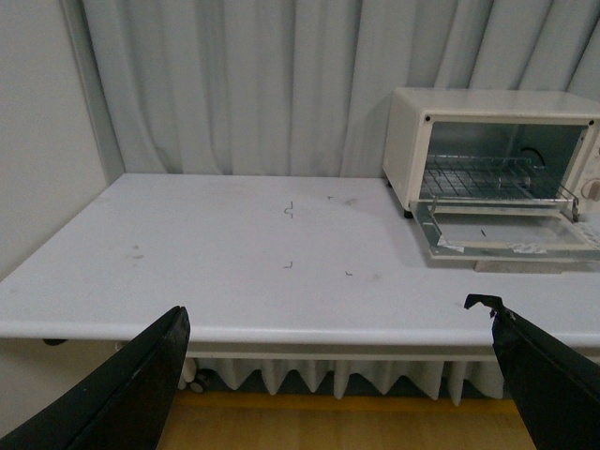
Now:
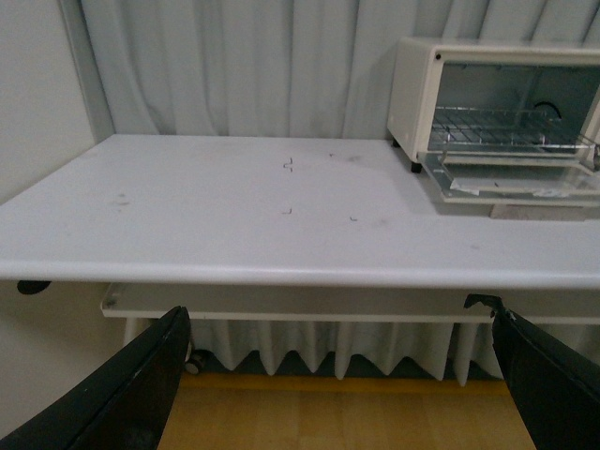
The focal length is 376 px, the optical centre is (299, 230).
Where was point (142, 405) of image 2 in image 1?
on the gripper
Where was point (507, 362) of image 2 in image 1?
on the gripper
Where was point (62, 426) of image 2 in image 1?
on the gripper
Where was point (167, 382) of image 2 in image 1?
on the gripper
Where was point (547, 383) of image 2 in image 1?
on the gripper
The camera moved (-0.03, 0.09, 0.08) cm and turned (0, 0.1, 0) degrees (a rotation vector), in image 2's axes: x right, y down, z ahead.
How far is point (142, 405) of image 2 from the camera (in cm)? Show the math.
In image 1: it moves with the camera, so can't triangulate
Depth ≈ 7.7 cm
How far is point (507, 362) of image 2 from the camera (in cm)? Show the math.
In image 1: it moves with the camera, so can't triangulate
Depth ≈ 9.3 cm
